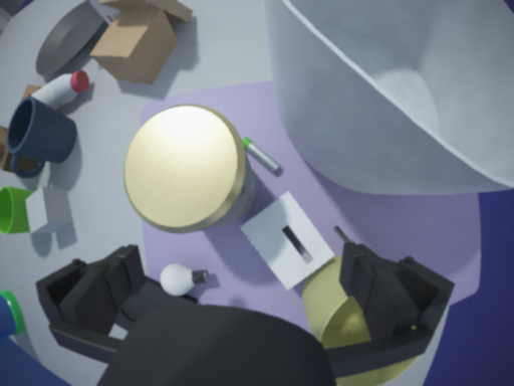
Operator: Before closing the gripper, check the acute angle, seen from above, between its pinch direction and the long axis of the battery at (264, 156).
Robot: 43°.
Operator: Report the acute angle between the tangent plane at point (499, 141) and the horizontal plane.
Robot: 86°.
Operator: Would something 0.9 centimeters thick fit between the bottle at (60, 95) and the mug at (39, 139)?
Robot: Yes.
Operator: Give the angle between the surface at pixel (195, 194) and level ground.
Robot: 0°.
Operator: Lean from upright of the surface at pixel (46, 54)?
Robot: 59°.
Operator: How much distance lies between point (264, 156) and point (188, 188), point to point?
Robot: 11.4 centimeters.
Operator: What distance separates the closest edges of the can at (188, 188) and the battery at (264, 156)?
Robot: 0.8 centimeters.
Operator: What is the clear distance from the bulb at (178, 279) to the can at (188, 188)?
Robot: 4.1 centimeters.
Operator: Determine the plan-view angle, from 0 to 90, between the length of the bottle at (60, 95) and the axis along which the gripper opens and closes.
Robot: 7°.
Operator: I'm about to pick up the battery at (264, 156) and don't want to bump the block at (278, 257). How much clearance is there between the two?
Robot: 2.3 centimeters.
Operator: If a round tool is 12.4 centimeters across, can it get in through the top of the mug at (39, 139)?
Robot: No.
